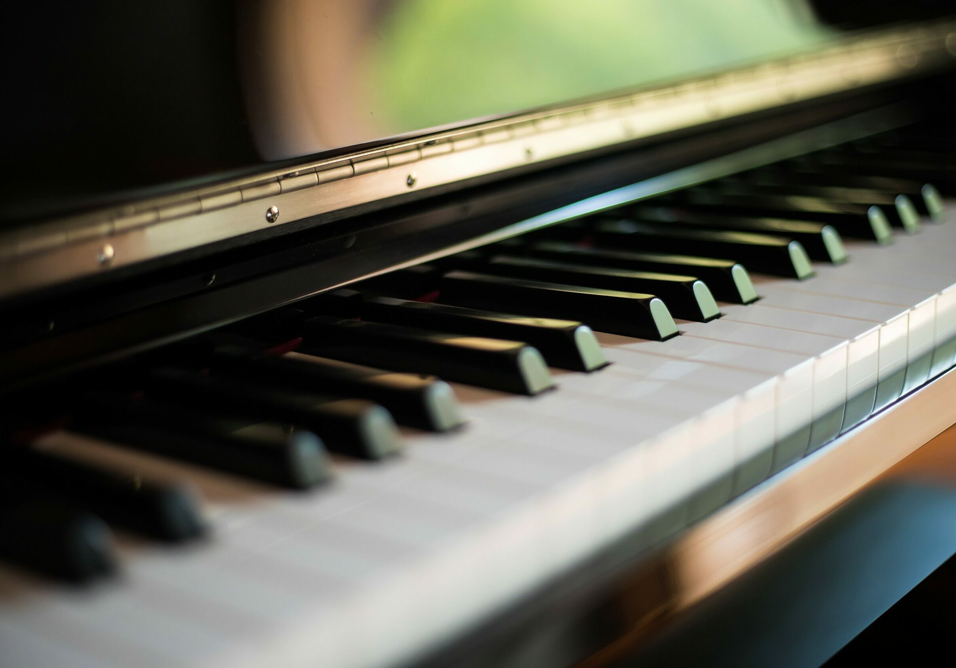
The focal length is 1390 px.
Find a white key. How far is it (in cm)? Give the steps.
Location: (707, 383)
Edges: (559, 372), (775, 431)
Size in pixels = sqrt((775 - 559)^2 + (431 - 372)^2) = 224 px
Real size: about 4.8 cm
Distance = focal length * real size / size in pixels = 1390 * 4.8 / 224 = 29.8 cm
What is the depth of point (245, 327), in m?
0.322
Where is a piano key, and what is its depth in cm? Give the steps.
Location: (204, 438)
Edges: (78, 409), (329, 466)
Size in pixels = sqrt((329 - 78)^2 + (466 - 409)^2) = 257 px
Real size: about 4.9 cm
Distance = focal length * real size / size in pixels = 1390 * 4.9 / 257 = 26.5 cm
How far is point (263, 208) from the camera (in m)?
0.323
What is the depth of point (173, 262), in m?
0.304
